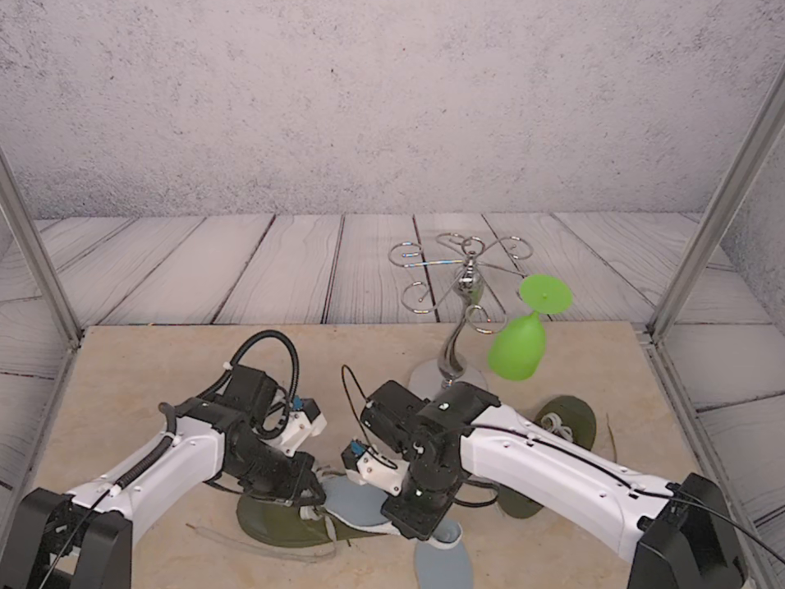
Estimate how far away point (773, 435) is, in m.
0.954
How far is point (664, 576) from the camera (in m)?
0.460
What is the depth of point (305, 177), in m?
1.030
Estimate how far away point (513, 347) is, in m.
0.968
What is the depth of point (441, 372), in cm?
107.4
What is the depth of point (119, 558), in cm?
47.7
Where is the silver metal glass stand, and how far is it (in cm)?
(473, 261), 90.1 cm
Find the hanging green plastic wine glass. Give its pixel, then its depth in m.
(515, 348), 0.968 m
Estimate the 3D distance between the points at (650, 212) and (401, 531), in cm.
72.3
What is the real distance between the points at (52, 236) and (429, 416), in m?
0.828
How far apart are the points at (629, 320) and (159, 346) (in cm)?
94.3
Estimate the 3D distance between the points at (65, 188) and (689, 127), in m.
1.009
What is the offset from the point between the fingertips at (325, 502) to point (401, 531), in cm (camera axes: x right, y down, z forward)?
10.1, 2.8, -5.4
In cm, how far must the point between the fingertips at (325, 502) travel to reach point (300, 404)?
14.4
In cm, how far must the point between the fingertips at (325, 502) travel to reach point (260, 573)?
15.5
